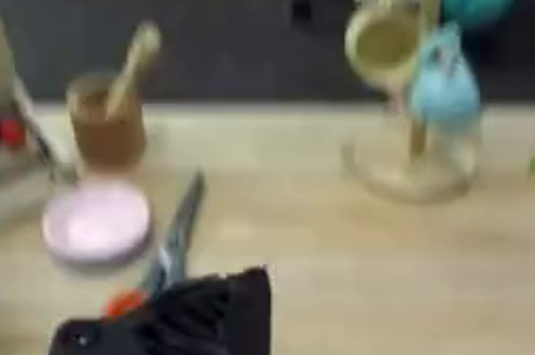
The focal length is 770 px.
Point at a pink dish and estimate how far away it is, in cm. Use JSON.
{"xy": [96, 218], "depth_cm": 59.1}
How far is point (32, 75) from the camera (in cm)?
244.4
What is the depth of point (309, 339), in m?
0.514
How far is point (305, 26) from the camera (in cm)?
264.7
